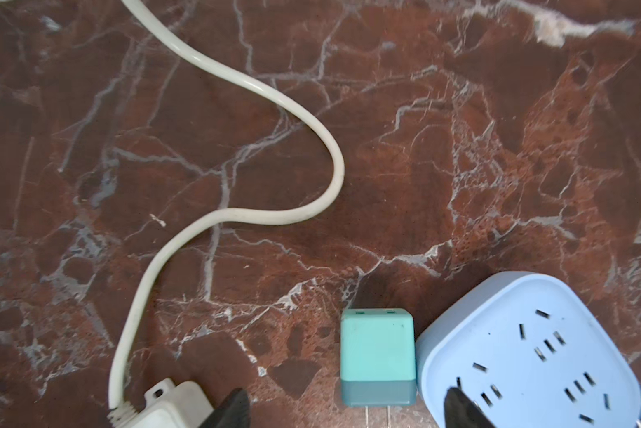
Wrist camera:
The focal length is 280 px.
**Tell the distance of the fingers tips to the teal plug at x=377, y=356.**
5.9cm

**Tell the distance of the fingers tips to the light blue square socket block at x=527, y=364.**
10.8cm

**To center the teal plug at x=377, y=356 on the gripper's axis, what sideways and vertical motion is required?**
1.8cm right; 2.9cm down

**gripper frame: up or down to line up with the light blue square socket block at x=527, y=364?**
down

